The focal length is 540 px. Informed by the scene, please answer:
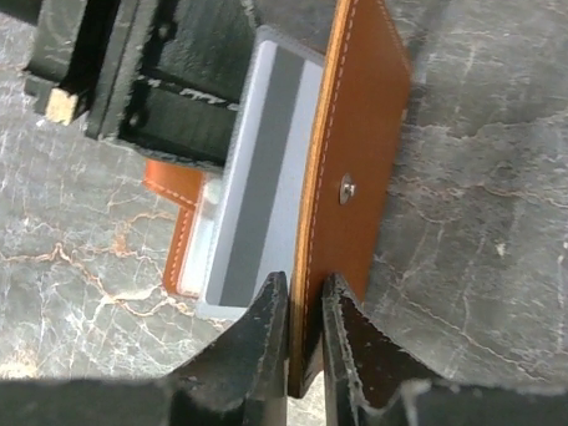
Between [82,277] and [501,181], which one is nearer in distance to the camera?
[501,181]

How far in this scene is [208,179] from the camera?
192 millimetres

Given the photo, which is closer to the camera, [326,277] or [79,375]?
[326,277]

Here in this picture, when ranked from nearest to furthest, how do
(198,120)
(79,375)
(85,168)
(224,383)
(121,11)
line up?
(224,383)
(121,11)
(198,120)
(79,375)
(85,168)

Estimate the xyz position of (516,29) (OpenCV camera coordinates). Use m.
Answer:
(0.084, -0.066, 0.190)

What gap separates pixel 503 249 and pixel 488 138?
40mm

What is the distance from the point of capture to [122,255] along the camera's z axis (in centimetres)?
27.0

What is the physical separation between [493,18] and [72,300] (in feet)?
0.777

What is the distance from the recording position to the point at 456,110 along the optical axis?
0.196m

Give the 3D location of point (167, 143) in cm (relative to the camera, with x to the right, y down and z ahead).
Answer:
(-3.9, -2.3, 18.3)

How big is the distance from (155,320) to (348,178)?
0.479 ft

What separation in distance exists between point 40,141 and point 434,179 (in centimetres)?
23.5

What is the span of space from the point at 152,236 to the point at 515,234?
0.538ft

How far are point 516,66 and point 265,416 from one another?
0.535 feet

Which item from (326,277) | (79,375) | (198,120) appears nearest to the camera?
(326,277)

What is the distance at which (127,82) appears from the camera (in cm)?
16.4

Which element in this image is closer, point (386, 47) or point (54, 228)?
point (386, 47)

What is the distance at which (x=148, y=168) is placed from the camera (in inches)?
8.21

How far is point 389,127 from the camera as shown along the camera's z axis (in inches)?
6.96

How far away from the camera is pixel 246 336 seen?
97mm

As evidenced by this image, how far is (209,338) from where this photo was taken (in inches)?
9.22

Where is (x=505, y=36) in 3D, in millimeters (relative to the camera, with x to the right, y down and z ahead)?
(81, -64, 192)

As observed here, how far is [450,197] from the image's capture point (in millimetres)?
192
